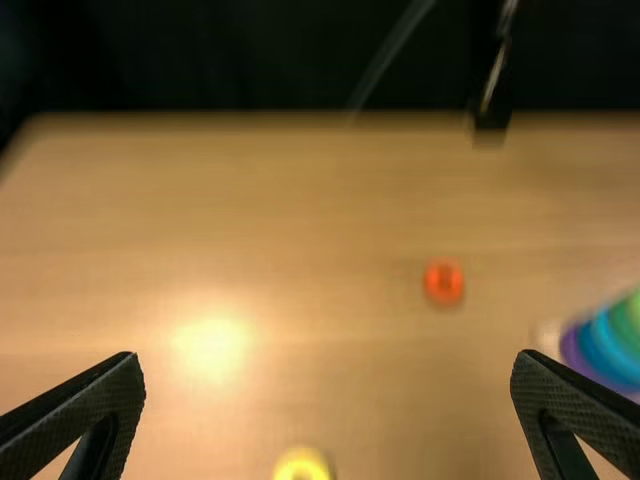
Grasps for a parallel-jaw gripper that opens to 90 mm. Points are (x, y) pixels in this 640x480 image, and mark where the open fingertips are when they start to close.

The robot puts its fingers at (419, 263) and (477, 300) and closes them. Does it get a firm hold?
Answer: Yes

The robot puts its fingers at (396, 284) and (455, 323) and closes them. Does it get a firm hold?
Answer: No

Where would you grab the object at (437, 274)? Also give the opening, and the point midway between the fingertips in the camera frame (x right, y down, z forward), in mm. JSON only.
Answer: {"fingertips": [[414, 275], [470, 301]], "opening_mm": 63, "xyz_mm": [129, 54, 424]}

